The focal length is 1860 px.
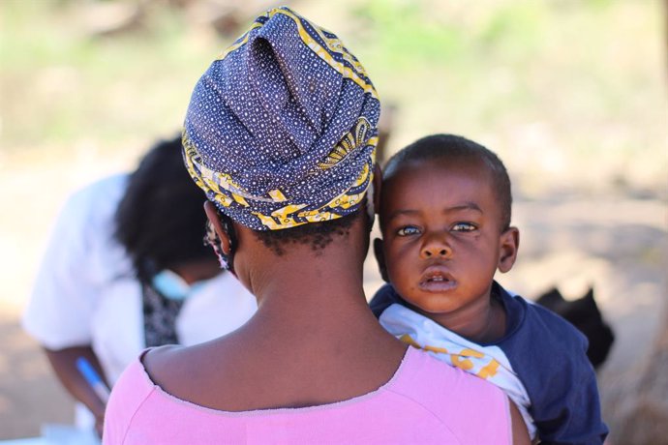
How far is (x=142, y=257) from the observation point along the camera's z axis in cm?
525

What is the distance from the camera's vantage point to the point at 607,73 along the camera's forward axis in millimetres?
25516

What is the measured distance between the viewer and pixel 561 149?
2137 centimetres

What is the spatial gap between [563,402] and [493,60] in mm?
23487

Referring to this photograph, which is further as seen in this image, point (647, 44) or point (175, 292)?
point (647, 44)

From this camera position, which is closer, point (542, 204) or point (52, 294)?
point (52, 294)

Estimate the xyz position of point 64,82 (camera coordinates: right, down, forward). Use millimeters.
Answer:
(-3716, -1928, 25641)

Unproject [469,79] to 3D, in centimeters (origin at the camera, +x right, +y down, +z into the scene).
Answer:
(186, -196, 2559)

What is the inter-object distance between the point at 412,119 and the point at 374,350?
67.2ft

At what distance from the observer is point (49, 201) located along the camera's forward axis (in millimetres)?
19375

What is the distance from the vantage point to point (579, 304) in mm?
4773

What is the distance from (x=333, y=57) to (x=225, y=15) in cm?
2780

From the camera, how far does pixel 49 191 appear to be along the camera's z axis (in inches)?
784

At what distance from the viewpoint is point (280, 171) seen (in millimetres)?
2951

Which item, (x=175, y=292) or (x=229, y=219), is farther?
(x=175, y=292)

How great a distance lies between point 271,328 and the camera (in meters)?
3.09

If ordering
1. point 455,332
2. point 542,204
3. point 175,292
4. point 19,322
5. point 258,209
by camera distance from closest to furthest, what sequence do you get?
point 258,209 < point 455,332 < point 175,292 < point 19,322 < point 542,204

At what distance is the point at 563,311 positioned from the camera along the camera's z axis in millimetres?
4785

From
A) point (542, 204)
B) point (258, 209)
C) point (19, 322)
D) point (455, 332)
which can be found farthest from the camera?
point (542, 204)

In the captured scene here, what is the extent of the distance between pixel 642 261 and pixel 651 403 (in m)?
7.63

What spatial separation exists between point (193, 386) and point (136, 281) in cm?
240

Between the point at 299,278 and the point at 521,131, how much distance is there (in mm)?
19232

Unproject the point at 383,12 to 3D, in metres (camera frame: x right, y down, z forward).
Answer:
(0.78, -3.29, 29.06)
